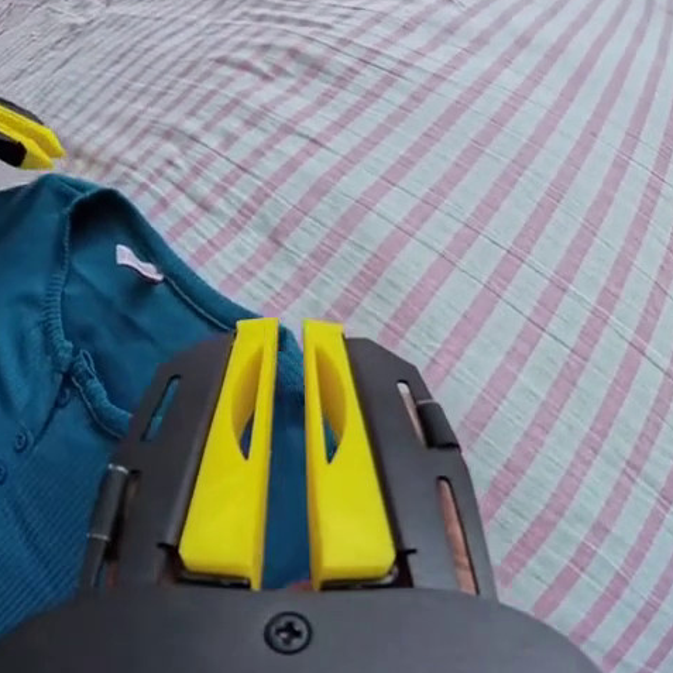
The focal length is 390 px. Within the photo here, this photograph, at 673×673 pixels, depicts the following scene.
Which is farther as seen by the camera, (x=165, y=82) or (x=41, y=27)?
(x=41, y=27)

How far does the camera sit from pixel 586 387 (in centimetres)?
22.8

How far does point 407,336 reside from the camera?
0.25 meters

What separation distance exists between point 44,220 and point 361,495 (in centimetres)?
40.7

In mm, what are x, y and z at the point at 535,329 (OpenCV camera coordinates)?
(130, -4, 243)

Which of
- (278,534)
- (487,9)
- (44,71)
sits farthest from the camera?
(44,71)

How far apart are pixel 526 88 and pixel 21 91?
709 millimetres

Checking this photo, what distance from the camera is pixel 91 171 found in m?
0.34

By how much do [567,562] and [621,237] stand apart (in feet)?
0.76

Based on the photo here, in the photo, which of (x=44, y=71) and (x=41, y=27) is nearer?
(x=44, y=71)

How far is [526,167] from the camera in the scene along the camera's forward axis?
0.28 meters

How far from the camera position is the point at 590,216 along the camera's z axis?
0.876ft

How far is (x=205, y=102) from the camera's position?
1.131 feet

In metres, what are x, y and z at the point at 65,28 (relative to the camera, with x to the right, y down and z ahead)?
(-0.488, -0.578, 0.486)

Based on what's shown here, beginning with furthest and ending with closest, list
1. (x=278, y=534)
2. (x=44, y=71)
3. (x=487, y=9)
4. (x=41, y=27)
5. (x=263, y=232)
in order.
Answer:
(x=41, y=27) → (x=44, y=71) → (x=487, y=9) → (x=263, y=232) → (x=278, y=534)

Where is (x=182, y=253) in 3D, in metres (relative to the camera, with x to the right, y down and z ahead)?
(-0.116, -0.064, 0.281)

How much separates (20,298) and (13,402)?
0.10 m

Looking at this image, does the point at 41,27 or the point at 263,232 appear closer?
the point at 263,232

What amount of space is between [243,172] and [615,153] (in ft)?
1.08

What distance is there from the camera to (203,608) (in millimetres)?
46

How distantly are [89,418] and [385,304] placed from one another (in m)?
0.22

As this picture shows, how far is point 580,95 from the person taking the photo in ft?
1.01

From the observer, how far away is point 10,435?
0.24 meters
